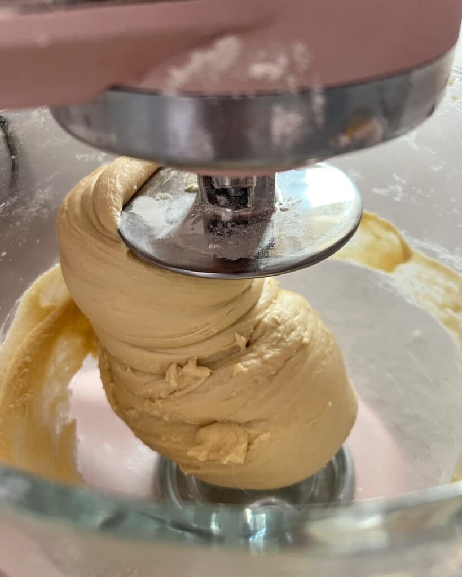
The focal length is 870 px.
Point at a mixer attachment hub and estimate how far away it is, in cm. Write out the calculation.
Location: (240, 221)
Edge pixels: (119, 229), (360, 214)
Size in pixels = √((360 − 119)² + (229 − 214)²) = 241 px
Physical size ≈ 8.2 cm
Depth = focal length × physical size ÷ size in pixels = 870 × 8.2 ÷ 241 = 29.6 cm
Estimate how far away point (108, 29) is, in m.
0.20
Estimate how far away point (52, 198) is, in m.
0.40
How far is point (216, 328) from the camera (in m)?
0.34
